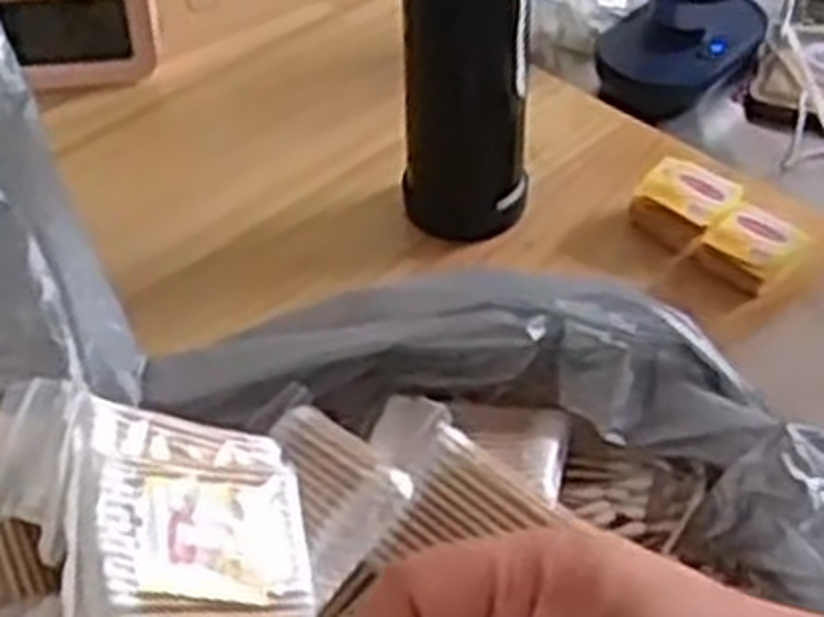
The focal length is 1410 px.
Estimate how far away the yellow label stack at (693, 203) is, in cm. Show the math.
Edges: (643, 176), (722, 222)
Physical size: about 5.0 cm
Apparent size = sqrt((722 - 643)^2 + (222 - 176)^2) = 91 px
Depth = focal length * physical size / apparent size = 1410 * 5.0 / 91 = 77.5 cm
